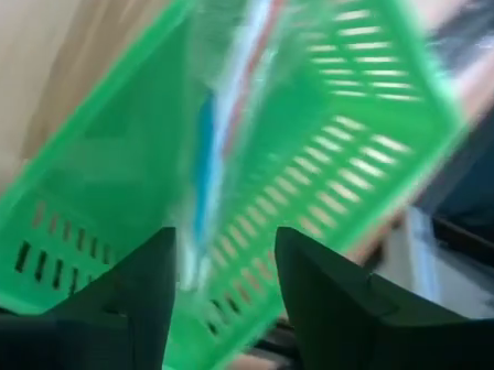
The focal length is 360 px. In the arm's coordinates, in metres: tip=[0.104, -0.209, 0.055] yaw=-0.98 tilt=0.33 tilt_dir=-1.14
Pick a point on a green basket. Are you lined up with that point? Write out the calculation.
Green basket: pixel (98, 162)
Where the gripper would land: (200, 195)
Error right in the picture ~ -0.034 m
Error up in the picture ~ 0.005 m
Picture right, in the arm's axes = (cos(yaw), sin(yaw)) = (cos(-0.98), sin(-0.98)) = (0.557, -0.830)
Picture up, in the arm's axes = (-sin(yaw), cos(yaw)) = (0.830, 0.557)
Move = error right * picture right + error up * picture up = -0.034 * (0.557, -0.830) + 0.005 * (0.830, 0.557) = (-0.015, 0.031) m
Goal = tip + move = (0.104, -0.209) + (-0.015, 0.031) = (0.089, -0.178) m
Length of the move = sqrt((-0.015)**2 + 0.031**2) = 0.034 m
Lined up (within 0.02 m)? 0.034 >= 0.02, so no
